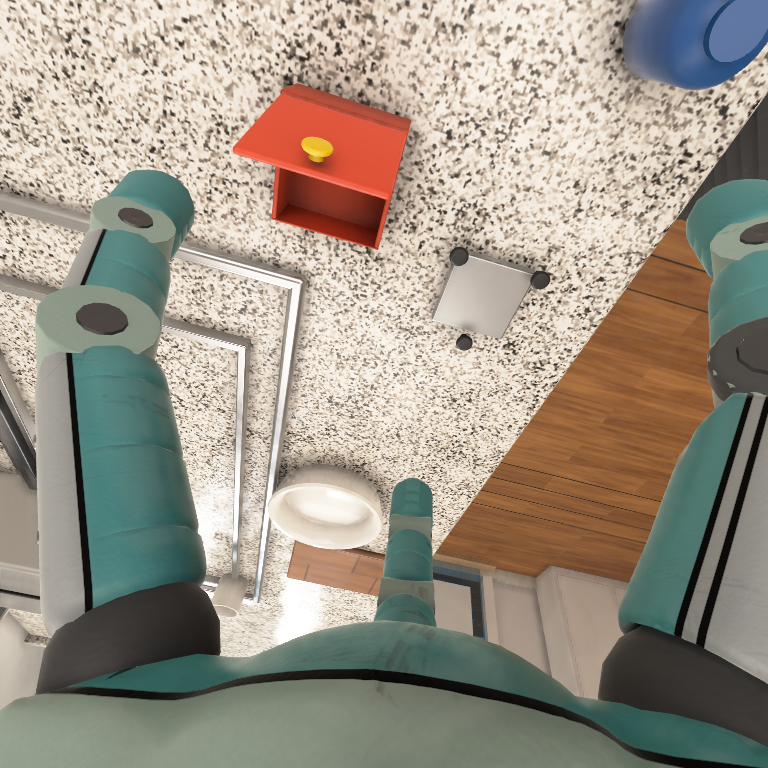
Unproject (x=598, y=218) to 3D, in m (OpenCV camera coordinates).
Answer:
(0.239, -0.184, 0.462)

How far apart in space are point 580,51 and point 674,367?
5.450ft

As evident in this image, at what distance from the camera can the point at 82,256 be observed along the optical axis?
0.079 m

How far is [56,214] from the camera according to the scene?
501 mm

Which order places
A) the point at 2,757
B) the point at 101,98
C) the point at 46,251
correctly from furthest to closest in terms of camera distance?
1. the point at 46,251
2. the point at 101,98
3. the point at 2,757

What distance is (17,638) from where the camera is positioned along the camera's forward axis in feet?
5.475

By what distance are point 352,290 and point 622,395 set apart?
65.18 inches

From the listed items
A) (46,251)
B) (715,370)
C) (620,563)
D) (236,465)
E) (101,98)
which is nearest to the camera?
(715,370)

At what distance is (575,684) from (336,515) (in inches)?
89.28

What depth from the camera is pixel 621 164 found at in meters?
0.426

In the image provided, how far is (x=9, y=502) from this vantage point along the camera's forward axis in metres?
0.873

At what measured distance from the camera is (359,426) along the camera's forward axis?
719mm

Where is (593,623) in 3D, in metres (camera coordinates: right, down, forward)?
(1.288, 1.472, 2.551)

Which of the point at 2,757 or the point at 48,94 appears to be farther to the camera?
the point at 48,94

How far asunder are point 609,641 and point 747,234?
124.20 inches

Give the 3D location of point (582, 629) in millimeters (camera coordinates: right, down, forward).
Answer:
(1198, 1482, 2506)

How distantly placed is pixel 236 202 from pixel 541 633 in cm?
309.9

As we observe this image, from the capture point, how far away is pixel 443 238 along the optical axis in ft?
1.616

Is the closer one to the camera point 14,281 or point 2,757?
point 2,757

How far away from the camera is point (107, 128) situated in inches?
17.69

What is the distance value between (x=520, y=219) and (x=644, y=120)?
0.450 ft

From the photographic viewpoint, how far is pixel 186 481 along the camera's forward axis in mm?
64

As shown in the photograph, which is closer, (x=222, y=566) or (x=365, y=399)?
(x=365, y=399)
